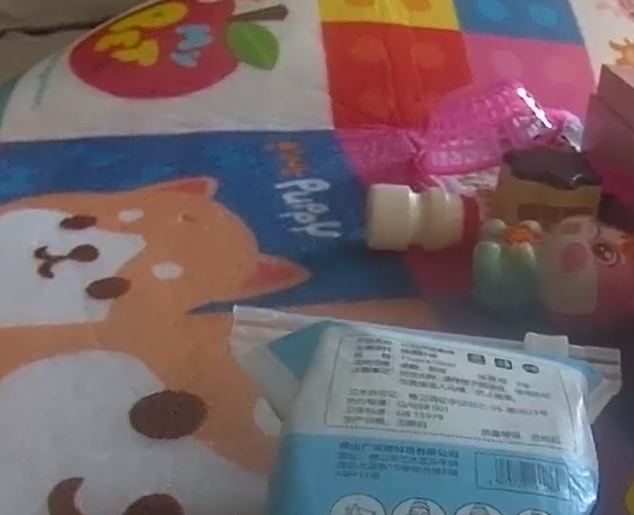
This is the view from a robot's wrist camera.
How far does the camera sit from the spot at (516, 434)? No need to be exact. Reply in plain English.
The z-distance from the camera to the spot at (516, 434) is 127 millimetres.
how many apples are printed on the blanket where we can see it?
there's one apple printed on it.
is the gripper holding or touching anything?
no gripper shows in the photo, and nothing looks like it's being held.
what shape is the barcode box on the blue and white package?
it's a rectangle.
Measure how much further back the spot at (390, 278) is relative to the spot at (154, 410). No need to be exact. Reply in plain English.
With the spot at (154, 410) set to zero depth, the spot at (390, 278) sits at 73 millimetres.
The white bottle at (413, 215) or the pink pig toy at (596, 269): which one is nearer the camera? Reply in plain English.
Between the white bottle at (413, 215) and the pink pig toy at (596, 269), the one that comes first in depth is the pink pig toy.
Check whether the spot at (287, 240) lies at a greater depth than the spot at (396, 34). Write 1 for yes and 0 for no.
0
